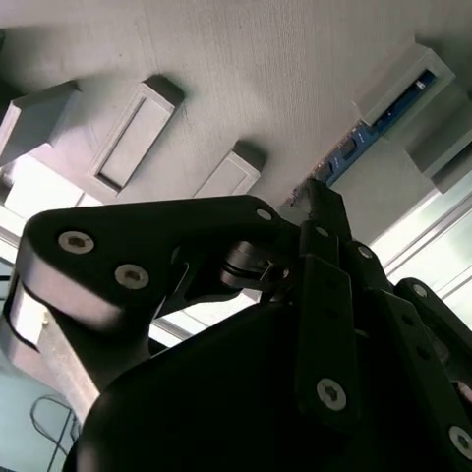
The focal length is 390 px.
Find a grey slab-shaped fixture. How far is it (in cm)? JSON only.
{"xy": [156, 98], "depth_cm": 16.6}
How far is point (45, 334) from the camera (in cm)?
7.5
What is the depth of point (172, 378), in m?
0.064
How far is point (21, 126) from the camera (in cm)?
15.1
